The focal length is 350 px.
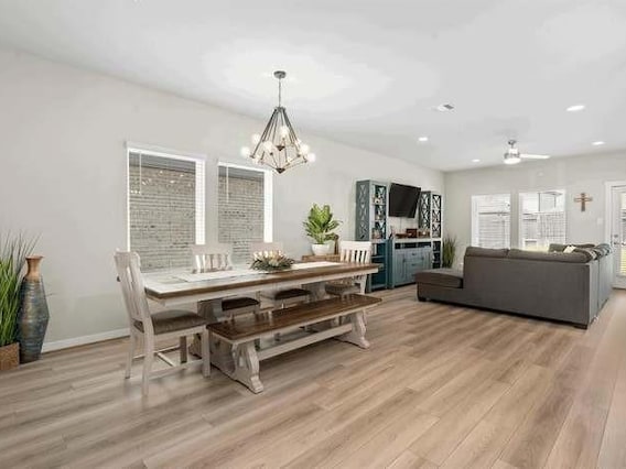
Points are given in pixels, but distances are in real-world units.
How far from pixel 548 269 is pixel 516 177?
4413 mm

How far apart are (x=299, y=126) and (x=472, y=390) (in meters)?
4.14

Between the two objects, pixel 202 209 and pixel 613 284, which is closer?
pixel 202 209

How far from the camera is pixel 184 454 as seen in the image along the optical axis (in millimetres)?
1841

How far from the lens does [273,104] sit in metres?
4.31

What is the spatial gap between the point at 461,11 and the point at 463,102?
194 cm

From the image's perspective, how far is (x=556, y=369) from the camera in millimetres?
2920

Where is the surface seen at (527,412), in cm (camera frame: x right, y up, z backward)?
(139, -116, -225)

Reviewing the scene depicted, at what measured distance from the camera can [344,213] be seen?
20.8 ft

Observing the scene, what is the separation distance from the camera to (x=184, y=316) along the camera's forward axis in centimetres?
271

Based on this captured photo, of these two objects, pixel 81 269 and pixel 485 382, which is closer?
pixel 485 382

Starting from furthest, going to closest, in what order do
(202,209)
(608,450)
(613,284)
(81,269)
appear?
(613,284)
(202,209)
(81,269)
(608,450)

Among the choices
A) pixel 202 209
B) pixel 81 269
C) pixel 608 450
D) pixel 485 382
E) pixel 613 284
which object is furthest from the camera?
pixel 613 284

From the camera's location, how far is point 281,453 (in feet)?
6.07

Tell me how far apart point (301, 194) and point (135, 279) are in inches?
136

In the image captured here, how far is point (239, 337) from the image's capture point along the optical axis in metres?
2.49

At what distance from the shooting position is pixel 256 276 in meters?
2.96

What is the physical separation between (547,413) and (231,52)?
12.0 ft

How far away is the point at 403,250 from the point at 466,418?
486 cm

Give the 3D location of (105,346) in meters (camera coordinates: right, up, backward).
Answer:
(-2.06, -1.11, -3.47)

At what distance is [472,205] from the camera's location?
8697 millimetres

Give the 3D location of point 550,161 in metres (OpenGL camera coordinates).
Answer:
(5.13, 1.58, -7.46)

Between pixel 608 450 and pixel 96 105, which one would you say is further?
pixel 96 105
